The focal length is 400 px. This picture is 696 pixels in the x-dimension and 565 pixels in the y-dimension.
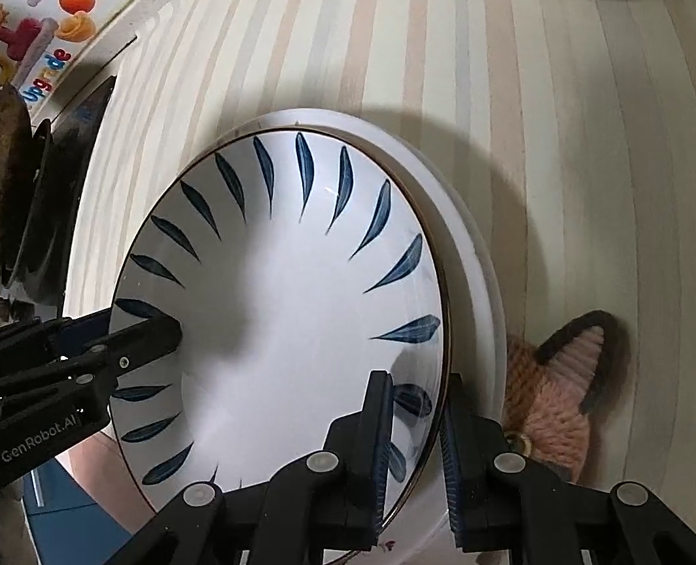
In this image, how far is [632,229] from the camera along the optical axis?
0.398 feet

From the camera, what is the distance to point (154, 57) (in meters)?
0.348

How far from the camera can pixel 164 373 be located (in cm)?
19.1

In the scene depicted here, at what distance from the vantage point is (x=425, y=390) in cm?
12.1

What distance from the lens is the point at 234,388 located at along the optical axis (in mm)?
178

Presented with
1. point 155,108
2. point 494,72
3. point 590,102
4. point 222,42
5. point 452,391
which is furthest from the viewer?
point 155,108

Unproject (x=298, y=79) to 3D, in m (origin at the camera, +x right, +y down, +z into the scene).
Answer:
(-0.033, -0.119, 0.218)

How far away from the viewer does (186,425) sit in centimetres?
18.6

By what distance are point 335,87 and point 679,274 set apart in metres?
0.188

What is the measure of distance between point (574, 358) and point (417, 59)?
0.511 feet

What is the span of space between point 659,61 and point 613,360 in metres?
0.132

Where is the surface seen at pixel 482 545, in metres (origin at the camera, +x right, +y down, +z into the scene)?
(0.023, 0.050, 0.061)

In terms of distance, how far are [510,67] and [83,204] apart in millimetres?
435

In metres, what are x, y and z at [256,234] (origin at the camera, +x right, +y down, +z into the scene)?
(-0.041, -0.021, 0.177)

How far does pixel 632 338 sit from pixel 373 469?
106 mm

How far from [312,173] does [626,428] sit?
15.3 cm

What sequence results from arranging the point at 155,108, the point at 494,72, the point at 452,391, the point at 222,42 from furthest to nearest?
the point at 155,108, the point at 222,42, the point at 494,72, the point at 452,391

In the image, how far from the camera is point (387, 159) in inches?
5.22

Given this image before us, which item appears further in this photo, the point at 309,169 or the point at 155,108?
the point at 155,108

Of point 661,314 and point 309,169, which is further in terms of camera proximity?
point 309,169

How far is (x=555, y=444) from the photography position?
0.414 feet

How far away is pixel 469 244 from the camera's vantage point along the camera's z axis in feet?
0.378

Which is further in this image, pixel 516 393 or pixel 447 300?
pixel 516 393
